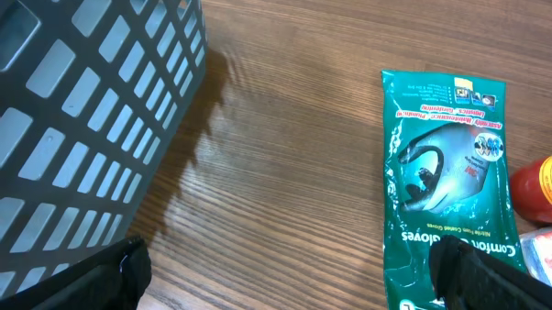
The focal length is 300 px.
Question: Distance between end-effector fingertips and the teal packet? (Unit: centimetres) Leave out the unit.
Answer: 25.2

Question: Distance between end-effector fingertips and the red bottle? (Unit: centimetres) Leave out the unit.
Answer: 28.1

